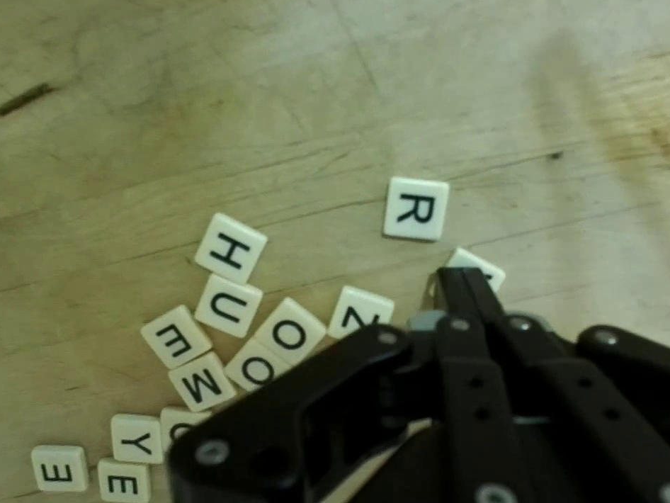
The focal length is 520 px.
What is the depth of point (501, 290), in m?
0.176
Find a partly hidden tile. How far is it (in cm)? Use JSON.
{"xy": [474, 261], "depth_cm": 17.2}
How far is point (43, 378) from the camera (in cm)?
19.3
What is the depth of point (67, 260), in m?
0.178
